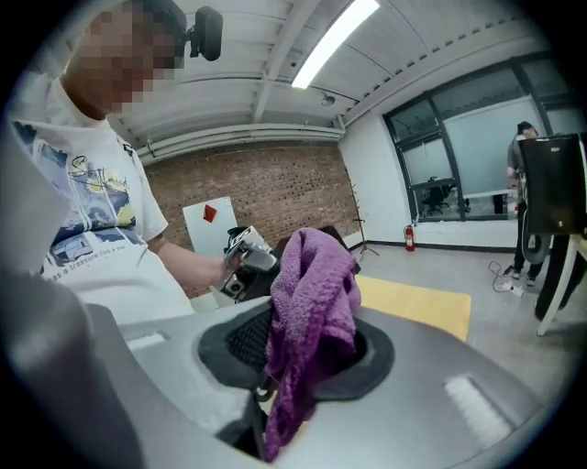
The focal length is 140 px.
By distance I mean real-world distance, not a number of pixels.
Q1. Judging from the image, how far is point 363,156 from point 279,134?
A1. Approximately 1.63 m.

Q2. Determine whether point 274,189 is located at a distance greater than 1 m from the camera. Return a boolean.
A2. true

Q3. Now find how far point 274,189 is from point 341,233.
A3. Straight line: 1.56 m.

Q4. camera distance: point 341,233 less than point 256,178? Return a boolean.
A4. false

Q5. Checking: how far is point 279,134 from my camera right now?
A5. Close to 1.89 m.

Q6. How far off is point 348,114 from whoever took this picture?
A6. Somewhere near 2.14 m.

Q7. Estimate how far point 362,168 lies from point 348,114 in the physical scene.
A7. Looks like 1.11 m.

